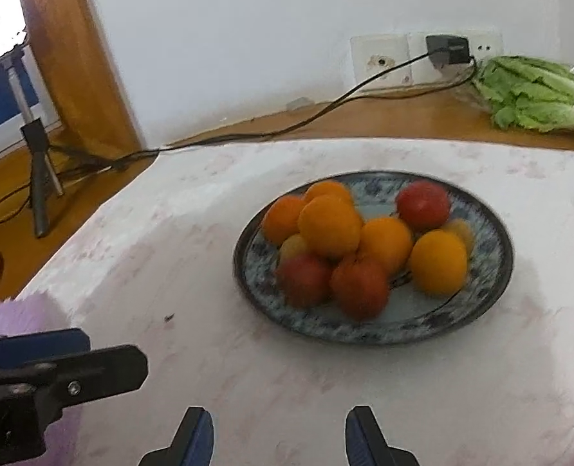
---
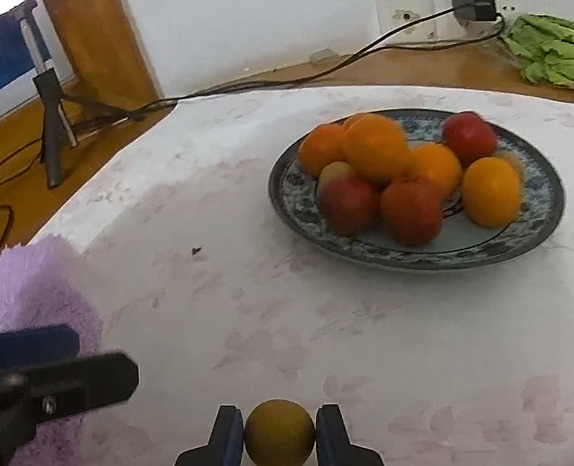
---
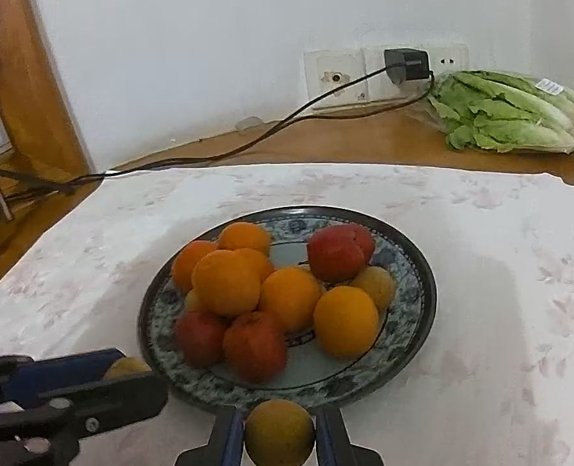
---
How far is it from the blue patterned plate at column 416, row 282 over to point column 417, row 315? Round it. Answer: I'd say 3cm.
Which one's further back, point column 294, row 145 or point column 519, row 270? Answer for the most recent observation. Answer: Farther: point column 294, row 145
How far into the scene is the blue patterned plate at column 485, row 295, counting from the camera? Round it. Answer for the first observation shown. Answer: The blue patterned plate at column 485, row 295 sits about 19cm away.
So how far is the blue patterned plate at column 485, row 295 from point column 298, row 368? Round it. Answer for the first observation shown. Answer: Roughly 11cm.
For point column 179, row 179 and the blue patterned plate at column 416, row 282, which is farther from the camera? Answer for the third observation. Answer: point column 179, row 179
